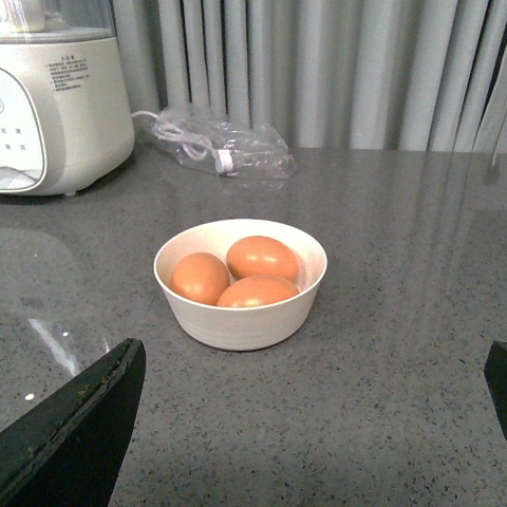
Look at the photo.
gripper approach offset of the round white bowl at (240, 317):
12.3 centimeters
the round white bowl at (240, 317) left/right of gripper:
left
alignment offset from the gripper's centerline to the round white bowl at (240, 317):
left 2.9 centimeters; down 8.5 centimeters
